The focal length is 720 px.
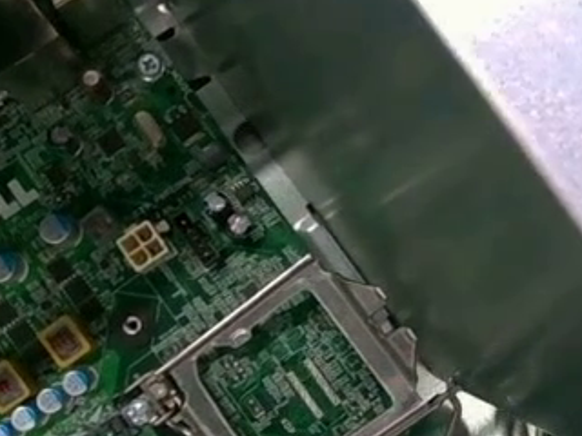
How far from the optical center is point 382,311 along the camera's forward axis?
0.186 metres

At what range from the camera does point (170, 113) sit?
20.3cm

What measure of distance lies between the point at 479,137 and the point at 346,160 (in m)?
0.062

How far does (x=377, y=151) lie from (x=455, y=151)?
0.098 ft

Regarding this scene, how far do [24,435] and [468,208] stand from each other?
0.497 feet

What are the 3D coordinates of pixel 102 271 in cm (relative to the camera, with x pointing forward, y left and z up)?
(19.8, 5.0, -1.4)

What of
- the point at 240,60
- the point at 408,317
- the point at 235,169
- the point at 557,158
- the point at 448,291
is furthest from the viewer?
the point at 235,169

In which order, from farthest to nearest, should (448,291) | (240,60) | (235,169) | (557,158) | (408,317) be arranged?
(235,169)
(408,317)
(240,60)
(448,291)
(557,158)

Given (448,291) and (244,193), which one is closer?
(448,291)

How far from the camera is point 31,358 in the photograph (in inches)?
7.59

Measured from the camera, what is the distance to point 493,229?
0.262 feet

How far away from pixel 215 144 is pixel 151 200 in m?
0.023

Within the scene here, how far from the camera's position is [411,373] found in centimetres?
17.9

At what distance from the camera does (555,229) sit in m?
0.064

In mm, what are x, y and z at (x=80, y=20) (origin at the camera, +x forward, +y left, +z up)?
(189, 53, 50)

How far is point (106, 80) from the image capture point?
0.668 ft

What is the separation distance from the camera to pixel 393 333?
7.15 inches

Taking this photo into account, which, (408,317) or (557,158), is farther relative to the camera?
(408,317)

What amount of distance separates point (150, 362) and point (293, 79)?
0.103 m

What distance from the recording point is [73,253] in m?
0.198

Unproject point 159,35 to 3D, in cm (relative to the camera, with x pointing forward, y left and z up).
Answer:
(21.4, 3.8, 5.3)

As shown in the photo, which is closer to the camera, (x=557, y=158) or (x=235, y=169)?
(x=557, y=158)

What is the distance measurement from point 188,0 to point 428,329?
0.314 feet
